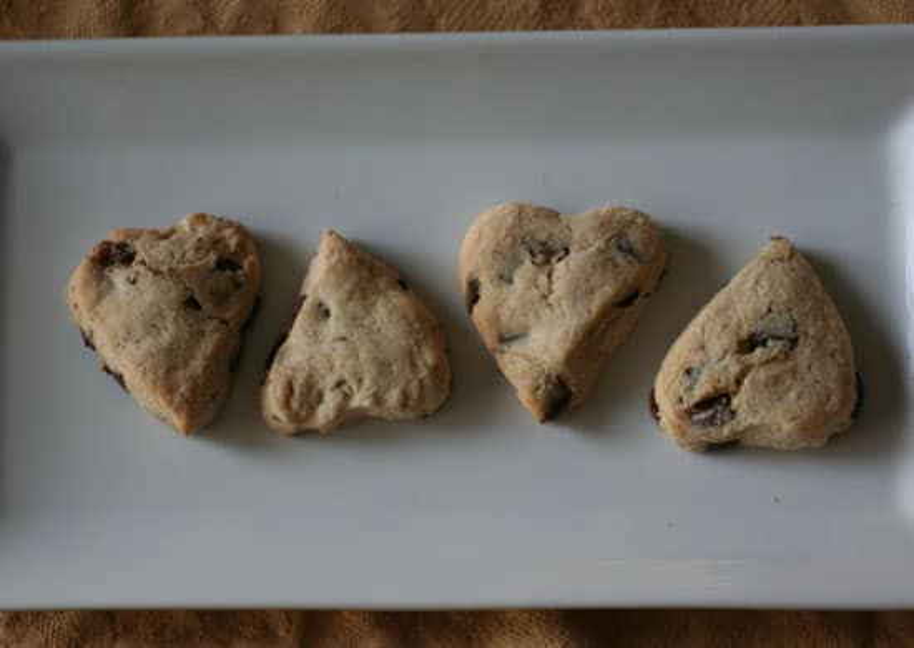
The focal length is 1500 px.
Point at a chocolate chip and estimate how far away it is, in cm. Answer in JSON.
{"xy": [770, 333], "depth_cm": 40.9}
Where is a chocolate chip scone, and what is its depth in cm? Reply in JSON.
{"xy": [168, 313], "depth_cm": 41.5}
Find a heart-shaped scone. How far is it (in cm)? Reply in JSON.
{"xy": [557, 293], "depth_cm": 41.3}
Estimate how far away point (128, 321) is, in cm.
41.5
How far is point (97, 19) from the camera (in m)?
0.450
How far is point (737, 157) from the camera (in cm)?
43.0
